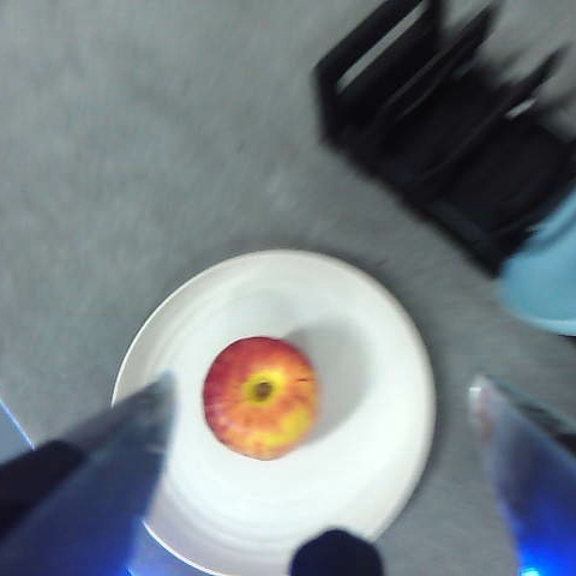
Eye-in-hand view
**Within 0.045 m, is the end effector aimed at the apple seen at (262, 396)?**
No.

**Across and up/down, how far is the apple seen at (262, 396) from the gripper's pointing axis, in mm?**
Aligning the claw with the apple seen at (262, 396) in the end effector's frame takes 35 mm to the left and 91 mm down.

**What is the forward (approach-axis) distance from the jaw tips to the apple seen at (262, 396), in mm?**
For the fingertips to be even with the apple seen at (262, 396), the arm must advance 138 mm.

